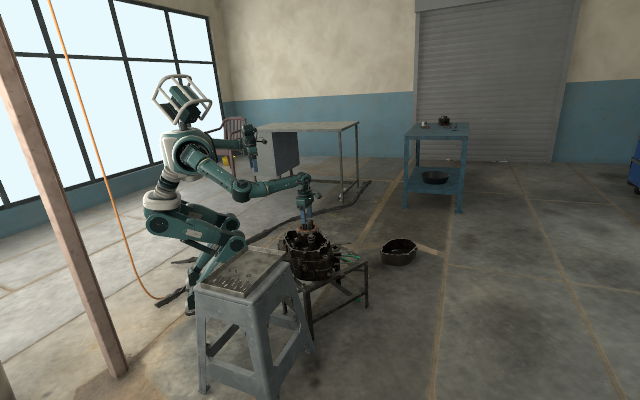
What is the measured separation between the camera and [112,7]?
3.803 m

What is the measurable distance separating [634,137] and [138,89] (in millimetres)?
6298

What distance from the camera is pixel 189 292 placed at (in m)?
1.781

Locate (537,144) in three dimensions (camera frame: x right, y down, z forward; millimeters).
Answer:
(2876, -734, 4165)

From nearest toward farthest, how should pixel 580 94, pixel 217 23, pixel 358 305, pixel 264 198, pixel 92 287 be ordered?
pixel 92 287
pixel 358 305
pixel 264 198
pixel 580 94
pixel 217 23

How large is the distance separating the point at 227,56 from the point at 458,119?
4.056 m

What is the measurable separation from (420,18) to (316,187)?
2718 millimetres

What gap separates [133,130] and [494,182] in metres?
4.585

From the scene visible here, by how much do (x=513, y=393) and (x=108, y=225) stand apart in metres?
3.489

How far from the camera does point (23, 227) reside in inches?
124.13

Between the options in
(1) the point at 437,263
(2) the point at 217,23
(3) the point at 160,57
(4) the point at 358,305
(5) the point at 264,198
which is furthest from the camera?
(2) the point at 217,23

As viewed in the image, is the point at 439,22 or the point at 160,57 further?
the point at 160,57

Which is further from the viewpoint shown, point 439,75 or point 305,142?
point 305,142

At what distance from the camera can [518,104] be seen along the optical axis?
4113 mm

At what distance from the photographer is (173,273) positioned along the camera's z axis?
87.39 inches

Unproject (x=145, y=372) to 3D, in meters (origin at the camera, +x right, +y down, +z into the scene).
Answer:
(-0.797, 0.788, 1.438)

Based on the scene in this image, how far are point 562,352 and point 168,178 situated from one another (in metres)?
2.005

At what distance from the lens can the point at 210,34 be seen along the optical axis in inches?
207.50

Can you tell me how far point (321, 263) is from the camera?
1462 millimetres

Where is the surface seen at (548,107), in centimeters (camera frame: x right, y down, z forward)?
(290.3, -117.5, 400.1)

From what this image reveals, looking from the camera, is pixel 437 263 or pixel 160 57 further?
pixel 160 57

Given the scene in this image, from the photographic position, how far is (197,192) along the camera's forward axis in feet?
13.117

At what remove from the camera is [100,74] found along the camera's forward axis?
3776mm
